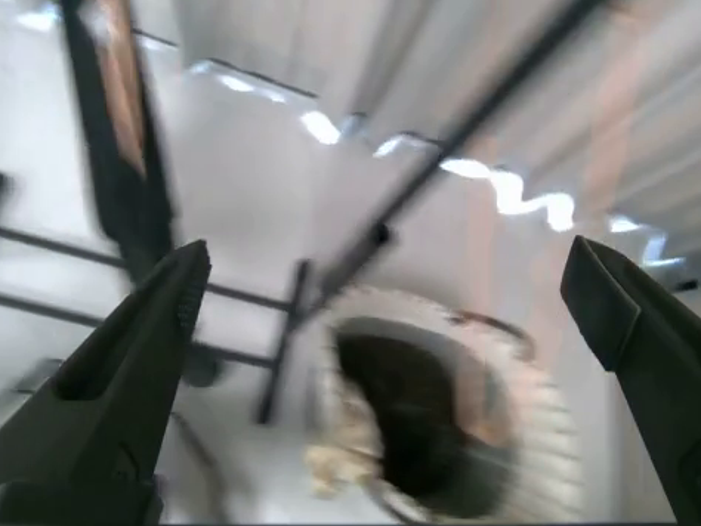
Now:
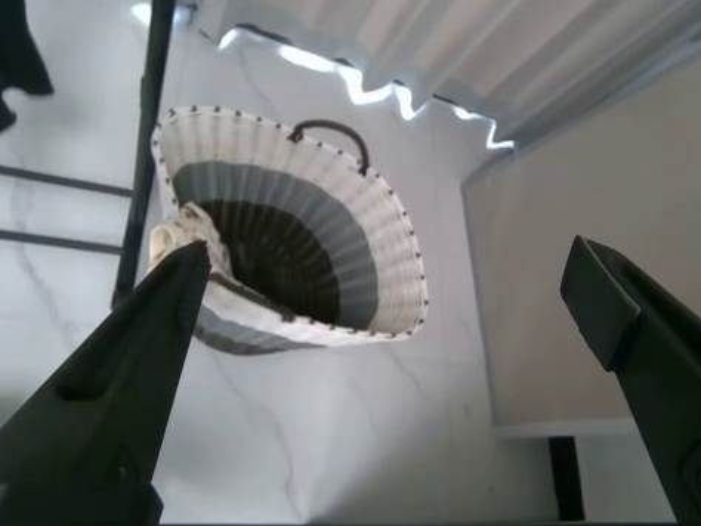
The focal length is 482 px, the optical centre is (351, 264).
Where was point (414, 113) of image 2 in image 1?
[571, 225]
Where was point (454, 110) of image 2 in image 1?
[613, 221]
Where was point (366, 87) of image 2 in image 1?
[525, 197]
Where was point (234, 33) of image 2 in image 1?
[396, 140]
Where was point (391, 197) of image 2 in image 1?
[552, 389]
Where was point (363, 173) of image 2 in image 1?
[523, 361]
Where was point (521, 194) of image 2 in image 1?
hidden
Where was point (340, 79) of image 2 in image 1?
[490, 186]
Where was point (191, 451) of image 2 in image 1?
out of view
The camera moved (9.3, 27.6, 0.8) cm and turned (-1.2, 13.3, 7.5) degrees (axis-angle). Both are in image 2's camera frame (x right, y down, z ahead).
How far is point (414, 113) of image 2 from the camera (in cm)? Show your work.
Same point in image 1: (571, 225)
Lens distortion: small
Corrected for the turn = (571, 225) rotated by (1.2, -13.3, -7.5) degrees = (440, 199)
Disparity in y = 199 - 113 = 86 px
Pixels from centre = 199 - 264 = -65 px
Depth = (focal length × move down - pixels from centre × move ahead) / disparity = (482 × 27.6 - (-65) × 0.8) / 86 = (13303.2 - (-52)) / 86 = 13355.2 / 86 = 155.3 cm
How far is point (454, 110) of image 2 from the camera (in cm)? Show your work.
Same point in image 1: (613, 221)
Lens distortion: small
Corrected for the turn = (613, 221) rotated by (1.2, -13.3, -7.5) degrees = (475, 191)
Disparity in y = 191 - 110 = 81 px
Pixels from centre = 191 - 264 = -73 px
Depth = (focal length × move down - pixels from centre × move ahead) / disparity = (482 × 27.6 - (-73) × 0.8) / 81 = (13303.2 - (-58.4)) / 81 = 13361.6 / 81 = 165.0 cm
